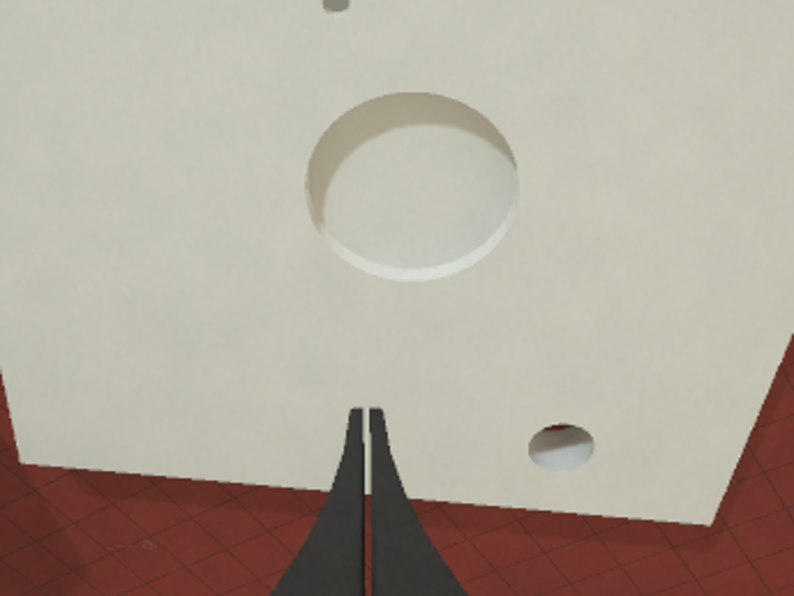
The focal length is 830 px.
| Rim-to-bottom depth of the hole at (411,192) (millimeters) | 5 mm |
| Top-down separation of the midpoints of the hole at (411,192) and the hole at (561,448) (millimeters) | 91 mm |
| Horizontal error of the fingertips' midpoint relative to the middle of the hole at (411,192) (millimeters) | 8 mm |
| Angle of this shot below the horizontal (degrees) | 55 degrees |
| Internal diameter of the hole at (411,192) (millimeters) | 49 mm |
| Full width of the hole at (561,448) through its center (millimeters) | 18 mm |
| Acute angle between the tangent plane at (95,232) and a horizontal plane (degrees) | 0 degrees |
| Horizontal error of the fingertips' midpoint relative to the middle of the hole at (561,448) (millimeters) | 98 mm |
